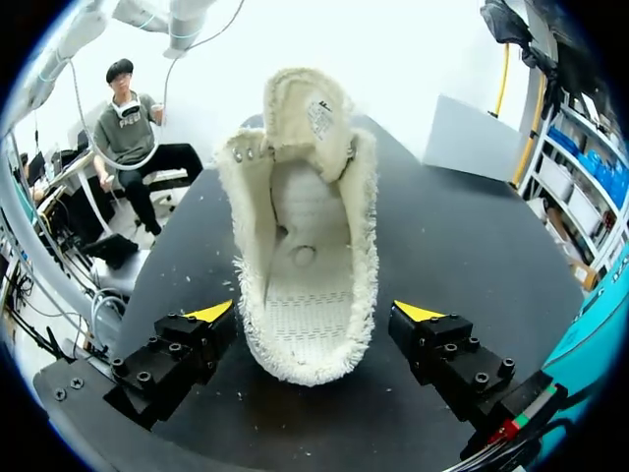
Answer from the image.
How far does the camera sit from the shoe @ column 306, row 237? Around 0.171 m.
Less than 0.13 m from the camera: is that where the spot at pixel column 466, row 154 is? No.
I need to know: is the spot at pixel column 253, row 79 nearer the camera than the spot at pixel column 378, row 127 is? No.
